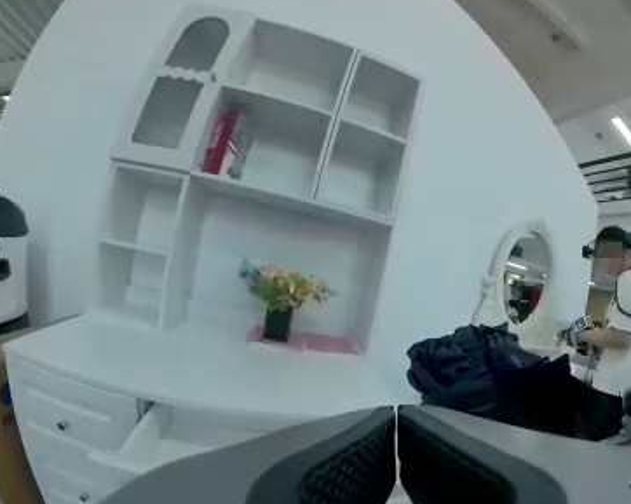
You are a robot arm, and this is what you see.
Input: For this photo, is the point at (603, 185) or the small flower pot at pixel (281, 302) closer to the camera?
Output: small flower pot at pixel (281, 302)
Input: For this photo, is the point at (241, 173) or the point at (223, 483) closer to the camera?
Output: point at (223, 483)
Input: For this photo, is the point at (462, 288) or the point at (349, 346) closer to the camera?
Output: point at (349, 346)
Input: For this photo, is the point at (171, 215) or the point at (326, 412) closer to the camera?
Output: point at (326, 412)
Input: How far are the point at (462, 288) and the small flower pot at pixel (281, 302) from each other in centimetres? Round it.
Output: 94
